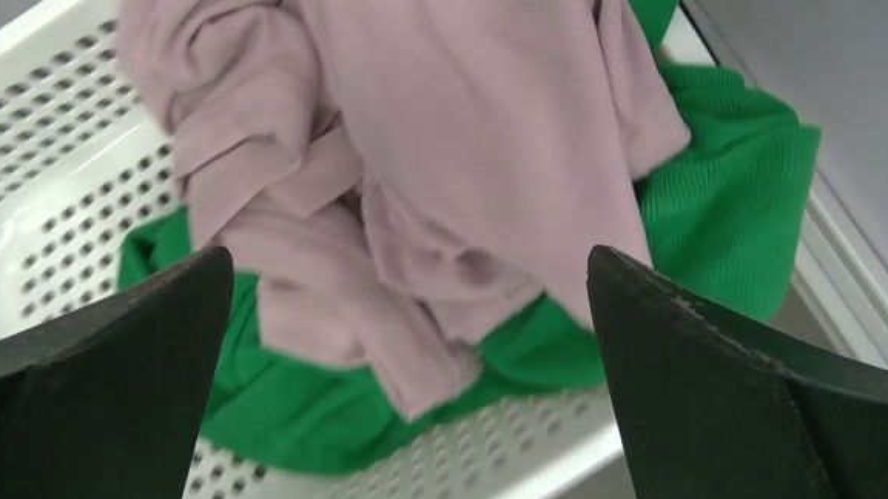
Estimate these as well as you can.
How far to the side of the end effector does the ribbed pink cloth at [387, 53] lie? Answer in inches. Close to 0.3 inches to the left.
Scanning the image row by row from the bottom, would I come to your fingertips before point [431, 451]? No.
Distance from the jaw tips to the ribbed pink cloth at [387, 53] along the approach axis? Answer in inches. 3.4 inches along the approach axis.
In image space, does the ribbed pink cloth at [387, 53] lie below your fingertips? No.
